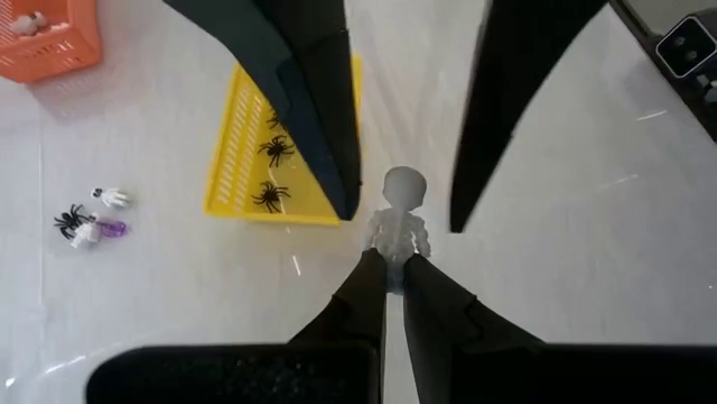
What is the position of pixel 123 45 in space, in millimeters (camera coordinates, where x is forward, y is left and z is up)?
(403, 267, 179)

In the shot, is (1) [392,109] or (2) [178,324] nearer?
(2) [178,324]

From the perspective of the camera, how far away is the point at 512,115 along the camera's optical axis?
0.261 feet

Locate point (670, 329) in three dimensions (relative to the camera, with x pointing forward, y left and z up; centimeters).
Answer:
(28.6, -24.6, -9.9)

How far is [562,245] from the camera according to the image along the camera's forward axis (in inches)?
12.27

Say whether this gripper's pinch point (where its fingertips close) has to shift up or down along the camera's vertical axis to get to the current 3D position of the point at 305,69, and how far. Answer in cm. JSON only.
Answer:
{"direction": "up", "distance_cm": 5.1}

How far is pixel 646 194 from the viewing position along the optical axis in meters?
0.32

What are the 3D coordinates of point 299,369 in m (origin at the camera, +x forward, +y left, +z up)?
(0.035, 0.006, -0.016)

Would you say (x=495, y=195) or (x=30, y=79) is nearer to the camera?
(x=495, y=195)

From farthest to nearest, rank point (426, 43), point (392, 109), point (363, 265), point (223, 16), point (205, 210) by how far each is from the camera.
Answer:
point (426, 43) > point (392, 109) > point (205, 210) > point (363, 265) > point (223, 16)

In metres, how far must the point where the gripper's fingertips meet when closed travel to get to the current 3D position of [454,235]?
0.22

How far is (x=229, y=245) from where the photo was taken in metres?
0.32

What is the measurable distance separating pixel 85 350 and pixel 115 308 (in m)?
0.04

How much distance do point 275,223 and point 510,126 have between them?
271 mm

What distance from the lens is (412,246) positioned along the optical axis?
111 mm

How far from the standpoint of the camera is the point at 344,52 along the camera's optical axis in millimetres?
108

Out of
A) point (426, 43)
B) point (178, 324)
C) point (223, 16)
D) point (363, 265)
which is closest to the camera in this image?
point (223, 16)

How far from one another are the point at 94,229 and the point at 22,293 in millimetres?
80

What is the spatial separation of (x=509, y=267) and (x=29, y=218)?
1.446 feet

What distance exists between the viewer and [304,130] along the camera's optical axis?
0.312ft

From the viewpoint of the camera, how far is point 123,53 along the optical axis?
0.40 m

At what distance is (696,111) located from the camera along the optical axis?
1.146 ft

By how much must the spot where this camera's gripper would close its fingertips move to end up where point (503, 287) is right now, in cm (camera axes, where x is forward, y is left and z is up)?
(19.2, -10.8, -5.0)

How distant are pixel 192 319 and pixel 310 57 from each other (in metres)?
0.28

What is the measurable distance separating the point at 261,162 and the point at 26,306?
0.24 meters

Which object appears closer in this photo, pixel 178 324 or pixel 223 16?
pixel 223 16

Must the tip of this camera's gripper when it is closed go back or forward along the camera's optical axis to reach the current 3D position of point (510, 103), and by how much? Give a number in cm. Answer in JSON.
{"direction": "back", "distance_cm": 3.2}
